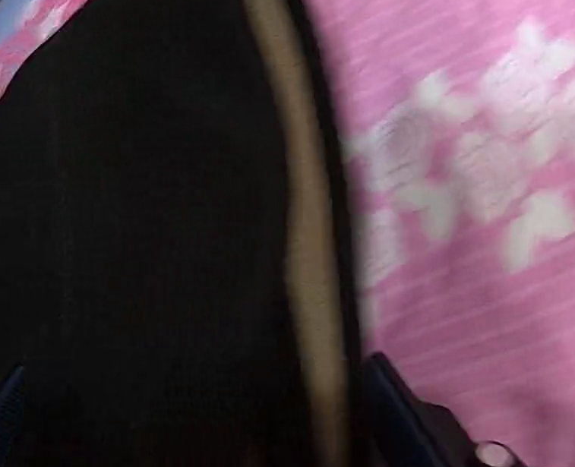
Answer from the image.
depth to the spot at (514, 11): 11 cm
distance from camera to the spot at (307, 323): 11 cm
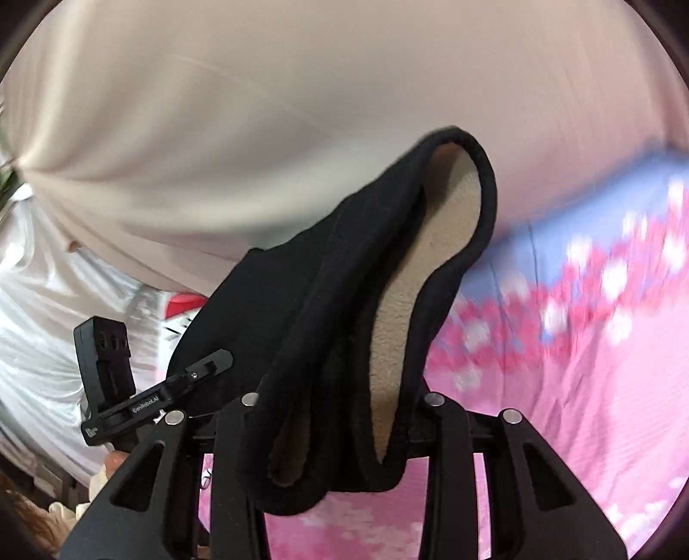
depth to the spot at (280, 114): 16 cm
distance from camera to the spot at (153, 309): 75 cm
